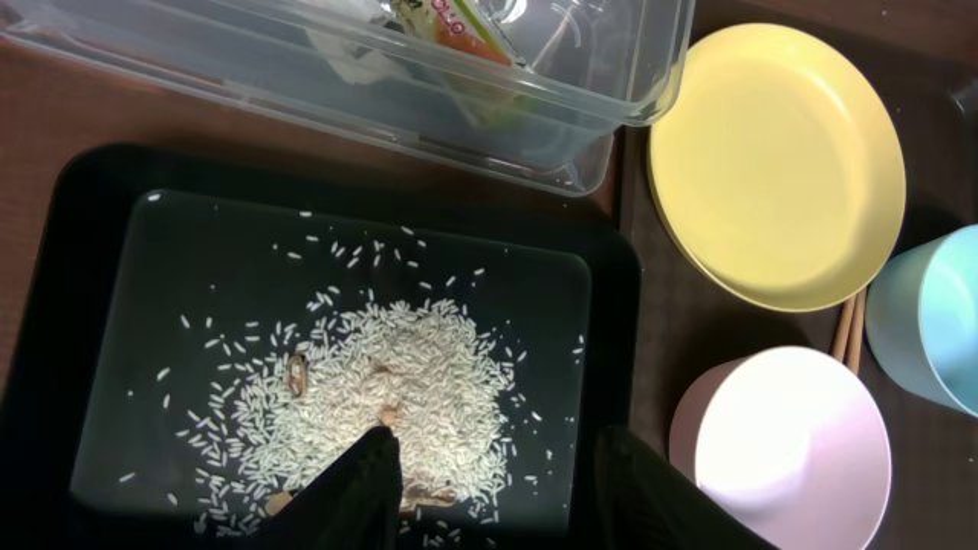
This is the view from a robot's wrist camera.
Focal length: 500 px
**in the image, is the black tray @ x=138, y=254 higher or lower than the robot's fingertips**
In the image, the black tray @ x=138, y=254 appears higher than the robot's fingertips.

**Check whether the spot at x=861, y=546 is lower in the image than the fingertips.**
Yes.

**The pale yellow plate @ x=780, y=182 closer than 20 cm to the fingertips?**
No

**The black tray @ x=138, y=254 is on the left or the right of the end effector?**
For the black tray @ x=138, y=254, it's left.

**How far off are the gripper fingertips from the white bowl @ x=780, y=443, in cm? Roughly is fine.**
Distance is 28 cm.

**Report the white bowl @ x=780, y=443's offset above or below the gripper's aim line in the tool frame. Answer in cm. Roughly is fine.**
Move 15 cm down.

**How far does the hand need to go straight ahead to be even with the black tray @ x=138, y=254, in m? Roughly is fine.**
Around 0.15 m to go.

